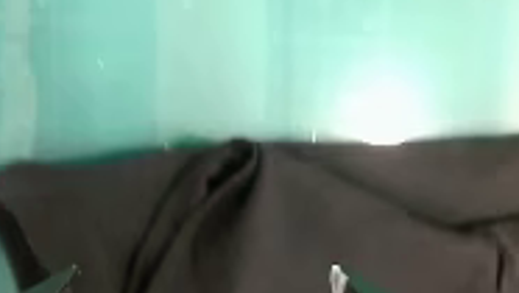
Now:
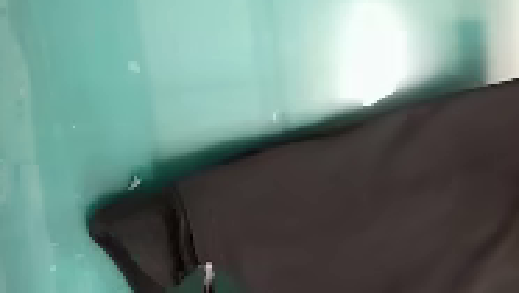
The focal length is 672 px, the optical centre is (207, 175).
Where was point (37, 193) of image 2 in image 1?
[31, 136]
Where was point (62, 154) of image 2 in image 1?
[72, 91]
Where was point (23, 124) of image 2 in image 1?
[28, 39]
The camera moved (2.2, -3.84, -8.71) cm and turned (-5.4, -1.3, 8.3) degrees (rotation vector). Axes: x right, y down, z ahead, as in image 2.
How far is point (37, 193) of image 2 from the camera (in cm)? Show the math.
In image 1: (31, 136)
Lens distortion: small
Corrected for the turn = (31, 136) rotated by (5.4, 1.3, -8.3) degrees = (37, 97)
Parallax in y = 97 − 193 = -96 px
Pixels from centre = 97 − 175 = -78 px
Depth = (focal length × move down − pixels from centre × move ahead) / parallax = (672 × (-3.84) − (-78) × (-8.71)) / (-96) = (-2580.48 − 679.38) / (-96) = -3259.86 / (-96) = 34.0 cm
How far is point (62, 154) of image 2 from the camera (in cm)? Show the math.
In image 1: (72, 91)
Lens distortion: small
Corrected for the turn = (72, 91) rotated by (5.4, 1.3, -8.3) degrees = (70, 46)
Parallax in y = 46 − 154 = -108 px
Pixels from centre = 46 − 175 = -129 px
Depth = (focal length × move down − pixels from centre × move ahead) / parallax = (672 × (-3.84) − (-129) × (-8.71)) / (-108) = (-2580.48 − 1123.59) / (-108) = -3704.07 / (-108) = 34.3 cm
